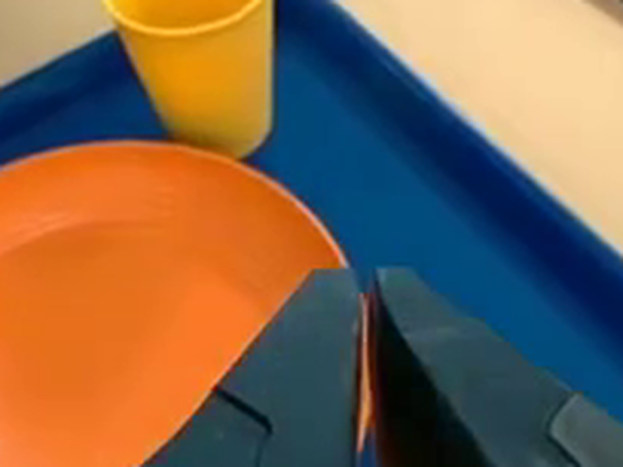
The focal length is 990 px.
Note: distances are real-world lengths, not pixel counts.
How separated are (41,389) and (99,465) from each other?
0.163 ft

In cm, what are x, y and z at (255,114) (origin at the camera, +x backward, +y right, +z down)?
(-52.1, -3.0, -6.4)

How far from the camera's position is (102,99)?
1.896 feet

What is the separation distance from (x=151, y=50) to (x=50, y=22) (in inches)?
8.15

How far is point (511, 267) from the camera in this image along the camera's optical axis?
49.3 centimetres

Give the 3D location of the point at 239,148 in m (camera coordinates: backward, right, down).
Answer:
(-0.534, -0.039, -0.047)

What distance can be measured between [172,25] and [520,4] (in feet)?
0.756

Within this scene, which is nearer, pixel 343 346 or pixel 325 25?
pixel 343 346

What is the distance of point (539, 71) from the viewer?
574 mm

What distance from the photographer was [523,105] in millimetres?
560

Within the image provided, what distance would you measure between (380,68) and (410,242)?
0.112 meters

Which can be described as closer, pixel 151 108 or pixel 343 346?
pixel 343 346

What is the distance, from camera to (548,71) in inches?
22.58

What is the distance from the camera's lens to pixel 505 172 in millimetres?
504

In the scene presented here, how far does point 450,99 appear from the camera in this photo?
56.8 cm

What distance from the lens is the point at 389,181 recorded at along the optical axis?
1.736 feet

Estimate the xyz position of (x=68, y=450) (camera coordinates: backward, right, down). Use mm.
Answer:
(-451, -109, 97)

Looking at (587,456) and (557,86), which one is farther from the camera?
(557,86)

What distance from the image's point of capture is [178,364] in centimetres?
46.1

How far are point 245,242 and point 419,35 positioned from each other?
0.655 ft

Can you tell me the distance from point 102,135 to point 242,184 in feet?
0.404
